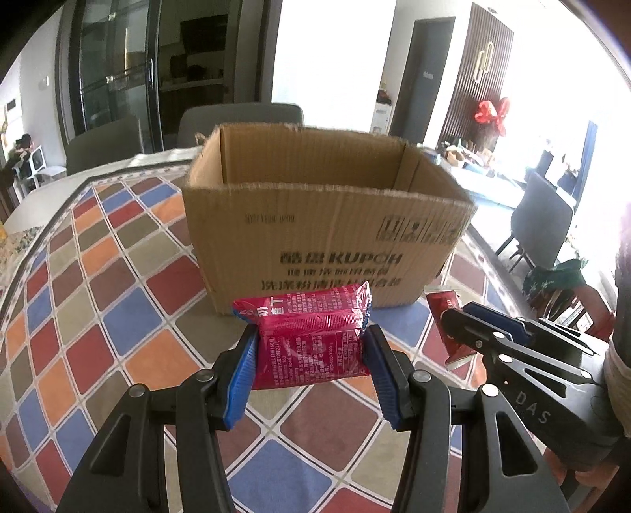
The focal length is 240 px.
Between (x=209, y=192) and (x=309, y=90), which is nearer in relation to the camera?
(x=209, y=192)

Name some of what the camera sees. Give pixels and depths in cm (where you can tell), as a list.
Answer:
- pink snack pack [312,336]: 11.0 cm
- bench [51,171]
- open cardboard box [316,221]: 16.2 cm

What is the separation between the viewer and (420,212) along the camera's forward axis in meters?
0.165

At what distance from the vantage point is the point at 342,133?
249 mm

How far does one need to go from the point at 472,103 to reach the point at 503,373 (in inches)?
112.10

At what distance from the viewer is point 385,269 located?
0.213 metres

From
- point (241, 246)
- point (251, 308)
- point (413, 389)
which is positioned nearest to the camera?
point (413, 389)

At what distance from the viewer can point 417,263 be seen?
0.212m

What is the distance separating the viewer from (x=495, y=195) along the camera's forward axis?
218.1cm

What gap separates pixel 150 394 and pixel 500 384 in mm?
146

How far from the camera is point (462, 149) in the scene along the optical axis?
1.877m

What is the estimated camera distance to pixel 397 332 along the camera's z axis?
253mm

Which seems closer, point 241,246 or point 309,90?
point 241,246

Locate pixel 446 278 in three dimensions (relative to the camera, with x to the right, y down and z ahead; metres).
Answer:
(0.200, 0.014, 0.323)

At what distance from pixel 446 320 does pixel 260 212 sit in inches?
5.68

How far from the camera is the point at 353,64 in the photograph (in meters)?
0.971

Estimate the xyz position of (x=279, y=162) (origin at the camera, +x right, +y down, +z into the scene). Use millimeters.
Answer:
(-39, -125, 266)

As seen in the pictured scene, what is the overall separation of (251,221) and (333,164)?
16.8 cm
